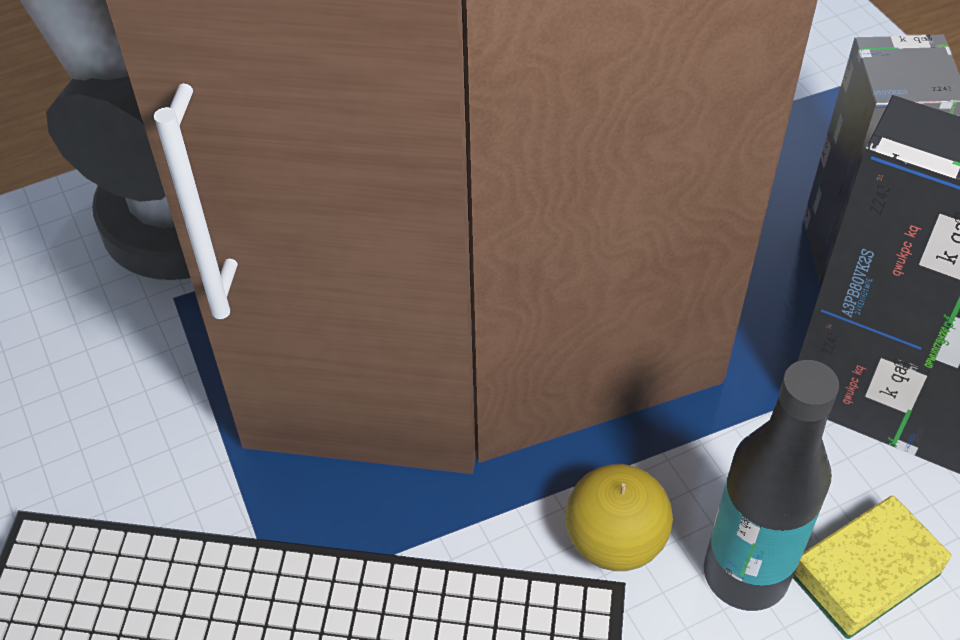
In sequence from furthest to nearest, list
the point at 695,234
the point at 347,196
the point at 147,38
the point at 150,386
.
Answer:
the point at 150,386 → the point at 695,234 → the point at 347,196 → the point at 147,38

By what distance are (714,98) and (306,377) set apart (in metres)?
0.33

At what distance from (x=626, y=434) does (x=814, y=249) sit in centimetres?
24.1

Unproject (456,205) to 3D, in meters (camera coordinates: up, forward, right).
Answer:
(0.063, 0.699, -0.013)

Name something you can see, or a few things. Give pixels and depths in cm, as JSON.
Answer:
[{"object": "sponge", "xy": [870, 566], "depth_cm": 85.0}]

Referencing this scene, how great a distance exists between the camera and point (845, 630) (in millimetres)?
844

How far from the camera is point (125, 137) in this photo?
0.93 meters

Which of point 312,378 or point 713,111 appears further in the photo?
point 312,378

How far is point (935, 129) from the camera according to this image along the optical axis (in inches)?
29.84

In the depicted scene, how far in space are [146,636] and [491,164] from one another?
0.40 m

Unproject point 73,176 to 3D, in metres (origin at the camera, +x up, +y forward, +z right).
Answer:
(0.127, 1.123, -0.360)

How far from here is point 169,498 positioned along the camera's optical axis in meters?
0.92

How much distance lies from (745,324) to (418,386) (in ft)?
1.00

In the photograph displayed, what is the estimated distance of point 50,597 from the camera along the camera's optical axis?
86.0cm

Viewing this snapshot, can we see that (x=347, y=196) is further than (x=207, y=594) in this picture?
No

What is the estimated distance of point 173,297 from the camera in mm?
1037

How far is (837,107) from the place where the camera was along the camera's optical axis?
0.97 m

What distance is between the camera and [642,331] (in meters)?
0.88
